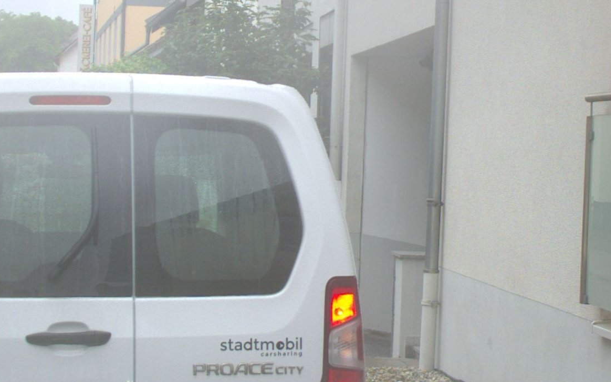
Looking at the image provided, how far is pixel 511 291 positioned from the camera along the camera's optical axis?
39.4 ft

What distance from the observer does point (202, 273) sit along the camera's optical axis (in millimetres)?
5550

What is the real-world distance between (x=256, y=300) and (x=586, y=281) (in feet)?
15.8

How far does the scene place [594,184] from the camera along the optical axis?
10069mm

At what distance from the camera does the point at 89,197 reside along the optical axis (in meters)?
5.51

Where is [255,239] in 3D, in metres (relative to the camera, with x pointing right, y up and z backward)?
(-0.15, -0.14, -5.61)

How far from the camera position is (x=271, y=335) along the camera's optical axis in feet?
18.3

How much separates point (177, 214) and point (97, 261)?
0.89 feet

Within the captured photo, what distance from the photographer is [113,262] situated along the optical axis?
5.58 metres

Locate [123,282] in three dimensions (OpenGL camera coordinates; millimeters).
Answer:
(-533, -267, -5532)

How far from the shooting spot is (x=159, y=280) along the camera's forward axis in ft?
18.1

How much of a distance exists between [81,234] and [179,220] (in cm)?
29

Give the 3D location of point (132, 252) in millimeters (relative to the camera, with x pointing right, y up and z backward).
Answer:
(-503, -178, -5501)

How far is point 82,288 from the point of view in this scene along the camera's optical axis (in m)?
5.50

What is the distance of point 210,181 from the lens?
5.60 m

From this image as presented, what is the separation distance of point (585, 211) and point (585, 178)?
182 mm

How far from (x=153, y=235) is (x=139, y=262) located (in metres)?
0.09
